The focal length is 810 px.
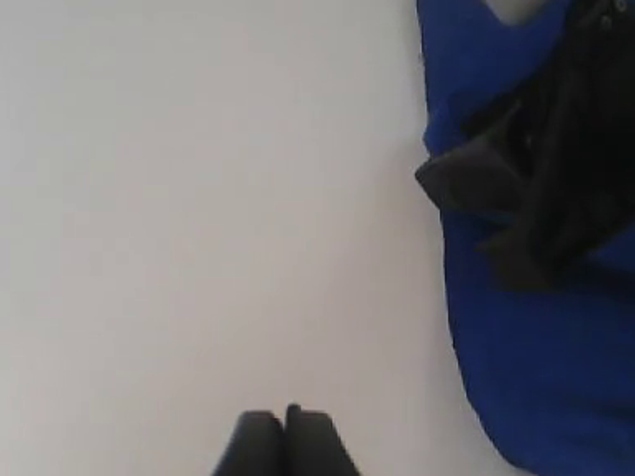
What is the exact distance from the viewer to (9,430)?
1.214 feet

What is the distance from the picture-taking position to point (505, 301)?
15.67 inches

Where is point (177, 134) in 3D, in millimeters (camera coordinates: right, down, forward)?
(-73, -54, 424)

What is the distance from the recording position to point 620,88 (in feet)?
0.912

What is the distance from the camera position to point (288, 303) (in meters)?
0.398

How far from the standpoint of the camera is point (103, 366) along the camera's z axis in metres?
0.382

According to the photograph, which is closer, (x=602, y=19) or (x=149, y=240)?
(x=602, y=19)

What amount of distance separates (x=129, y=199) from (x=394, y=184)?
13.6 centimetres

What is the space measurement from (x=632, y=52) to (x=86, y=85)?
274 millimetres

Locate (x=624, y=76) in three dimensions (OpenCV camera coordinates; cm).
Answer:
(10.0, -5.3, 27.6)

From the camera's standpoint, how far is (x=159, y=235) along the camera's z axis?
0.405 meters

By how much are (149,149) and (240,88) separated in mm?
59

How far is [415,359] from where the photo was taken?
39.2cm

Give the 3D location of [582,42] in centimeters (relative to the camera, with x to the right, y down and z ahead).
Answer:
(9.0, -6.6, 28.5)

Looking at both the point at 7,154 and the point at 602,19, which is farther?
the point at 7,154

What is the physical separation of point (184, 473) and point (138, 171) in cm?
15.4

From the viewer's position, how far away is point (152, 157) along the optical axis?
0.419m

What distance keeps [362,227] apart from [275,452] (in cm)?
31.7

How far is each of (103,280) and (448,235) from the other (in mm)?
173

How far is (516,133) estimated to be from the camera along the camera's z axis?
32.0cm
